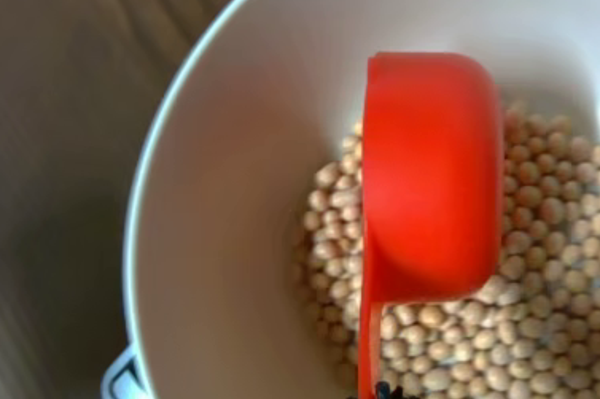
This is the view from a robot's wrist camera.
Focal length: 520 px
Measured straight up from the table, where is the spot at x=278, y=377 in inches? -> 2.4
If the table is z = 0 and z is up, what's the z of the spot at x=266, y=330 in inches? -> 2.4
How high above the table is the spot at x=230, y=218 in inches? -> 3.0
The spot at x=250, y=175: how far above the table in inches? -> 2.9
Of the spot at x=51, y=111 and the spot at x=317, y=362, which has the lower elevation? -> spot at x=51, y=111
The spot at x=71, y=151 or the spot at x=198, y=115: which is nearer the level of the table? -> spot at x=71, y=151
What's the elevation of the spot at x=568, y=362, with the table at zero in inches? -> 1.7
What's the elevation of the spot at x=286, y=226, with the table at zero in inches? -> 2.1
